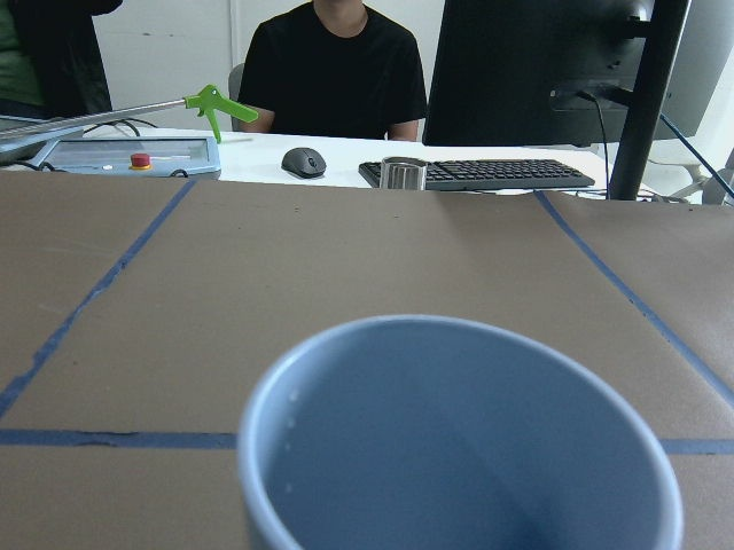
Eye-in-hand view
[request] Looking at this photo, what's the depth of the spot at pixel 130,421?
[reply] 26.3cm.
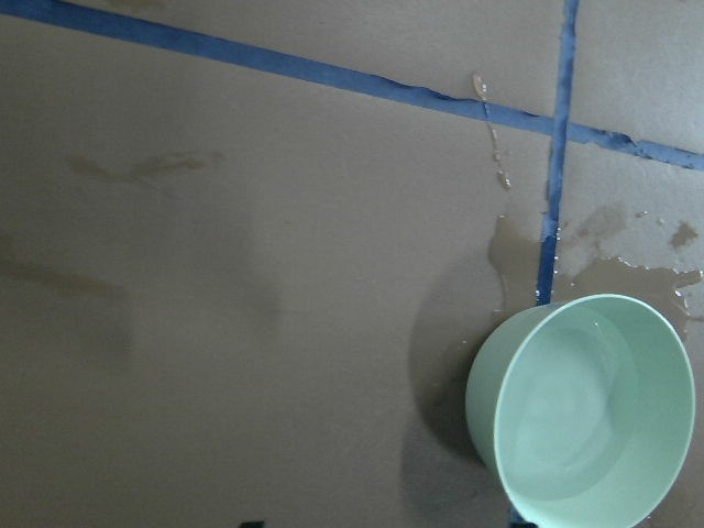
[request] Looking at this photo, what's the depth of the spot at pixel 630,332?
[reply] 26.8cm.
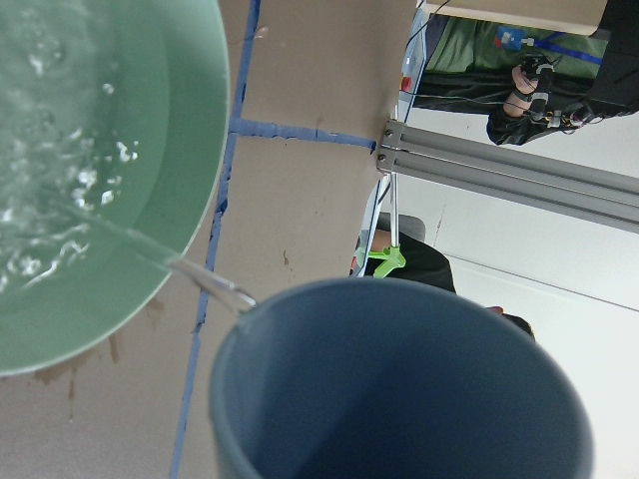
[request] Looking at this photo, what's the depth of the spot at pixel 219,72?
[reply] 15.4cm.
